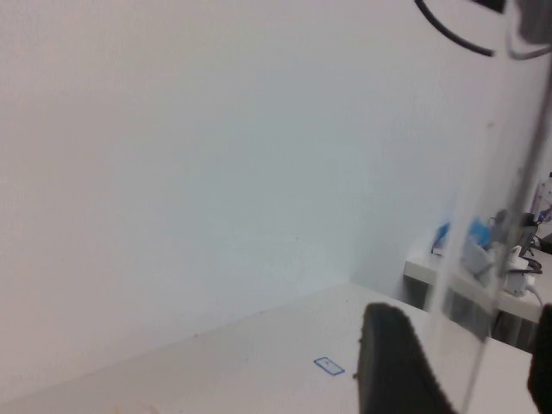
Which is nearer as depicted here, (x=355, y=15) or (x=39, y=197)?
(x=39, y=197)

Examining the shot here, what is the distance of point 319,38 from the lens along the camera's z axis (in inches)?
30.03

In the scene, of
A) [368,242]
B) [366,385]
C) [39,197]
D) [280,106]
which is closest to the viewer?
[366,385]

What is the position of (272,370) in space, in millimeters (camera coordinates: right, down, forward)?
(2, 205, 687)

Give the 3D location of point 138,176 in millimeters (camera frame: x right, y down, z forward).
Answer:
(-151, -43, 601)

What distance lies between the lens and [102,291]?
60.9 cm

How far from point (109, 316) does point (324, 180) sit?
0.419 m

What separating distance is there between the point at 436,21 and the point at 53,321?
82.8 centimetres

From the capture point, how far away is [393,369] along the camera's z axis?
82mm

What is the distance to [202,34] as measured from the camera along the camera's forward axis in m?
0.606

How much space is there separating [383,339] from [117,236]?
0.546m

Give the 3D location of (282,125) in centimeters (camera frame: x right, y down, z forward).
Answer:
(1.7, -12.8, 75.7)

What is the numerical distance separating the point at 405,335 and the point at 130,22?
521 mm

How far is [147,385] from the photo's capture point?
61.9 cm

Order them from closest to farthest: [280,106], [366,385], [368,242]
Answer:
[366,385], [280,106], [368,242]

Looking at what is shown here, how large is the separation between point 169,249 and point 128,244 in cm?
6.2

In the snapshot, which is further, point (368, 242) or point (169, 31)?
point (368, 242)

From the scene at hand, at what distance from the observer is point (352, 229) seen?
99.9 cm

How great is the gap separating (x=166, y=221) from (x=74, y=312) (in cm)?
14.8

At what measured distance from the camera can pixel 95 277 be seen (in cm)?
59.7

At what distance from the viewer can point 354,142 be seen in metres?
0.912

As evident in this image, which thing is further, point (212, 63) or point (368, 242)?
point (368, 242)

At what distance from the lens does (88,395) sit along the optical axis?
588 mm
